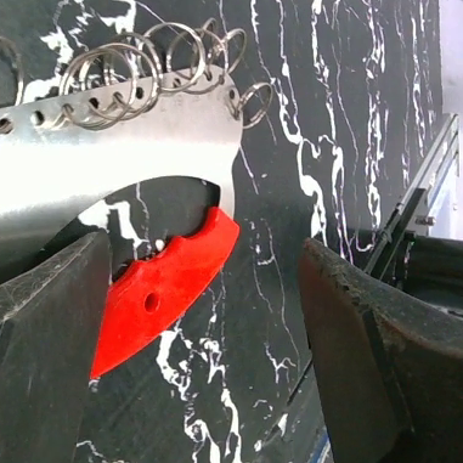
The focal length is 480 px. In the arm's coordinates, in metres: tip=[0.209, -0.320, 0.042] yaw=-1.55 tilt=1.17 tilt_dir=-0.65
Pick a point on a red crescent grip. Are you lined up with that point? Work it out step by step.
Red crescent grip: at (157, 288)
Where the gripper would land if lowered vertically: (135, 239)
Offset right in the picture ~ 0.004 m
Offset up in the picture ~ -0.017 m
Picture right, in the arm's axes = (cos(yaw), sin(yaw)) = (cos(-1.55), sin(-1.55)) = (0.021, -1.000)
Picture up, in the arm's axes = (-sin(yaw), cos(yaw)) = (1.000, 0.021)
Move = offset right * picture right + offset up * picture up = 0.004 * (0.021, -1.000) + (-0.017) * (1.000, 0.021) = (-0.017, -0.004) m
Target = tip + move = (0.209, -0.320) + (-0.017, -0.004) = (0.192, -0.324) m
Distance to move = sqrt((-0.017)**2 + (-0.004)**2) = 0.017 m
Lined up (within 0.02 m)? 0.017 < 0.02, so yes
